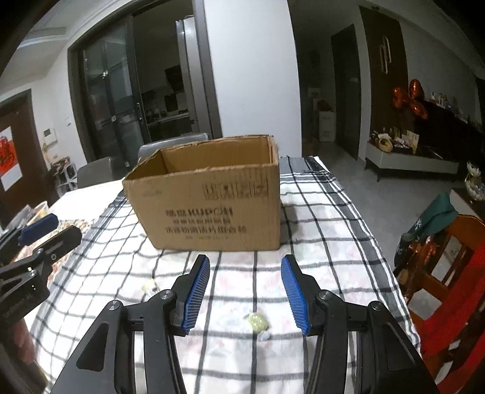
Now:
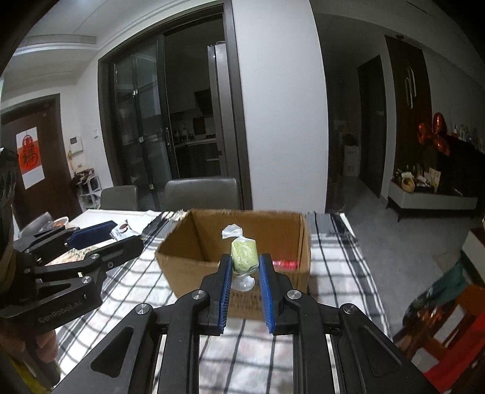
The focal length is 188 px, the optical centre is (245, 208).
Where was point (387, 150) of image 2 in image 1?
[362, 113]
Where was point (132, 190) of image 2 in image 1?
[106, 162]
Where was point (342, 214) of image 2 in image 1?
[316, 157]
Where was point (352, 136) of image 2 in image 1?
[327, 102]
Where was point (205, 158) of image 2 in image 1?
[179, 133]
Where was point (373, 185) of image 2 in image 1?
[350, 148]
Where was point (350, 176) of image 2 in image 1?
[327, 141]
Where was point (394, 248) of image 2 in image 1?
[375, 206]
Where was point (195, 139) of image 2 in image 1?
[168, 115]
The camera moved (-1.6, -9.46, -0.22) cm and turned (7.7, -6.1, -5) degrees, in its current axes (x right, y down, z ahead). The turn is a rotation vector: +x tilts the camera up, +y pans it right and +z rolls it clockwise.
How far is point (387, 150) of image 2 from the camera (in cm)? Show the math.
Match in image 1: (362, 113)
Lens distortion: too large to triangulate
Estimated depth ≈ 187.7 cm
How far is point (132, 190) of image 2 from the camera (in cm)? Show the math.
Match in image 1: (106, 162)
Lens distortion: too large to triangulate
Estimated depth ≈ 82.8 cm
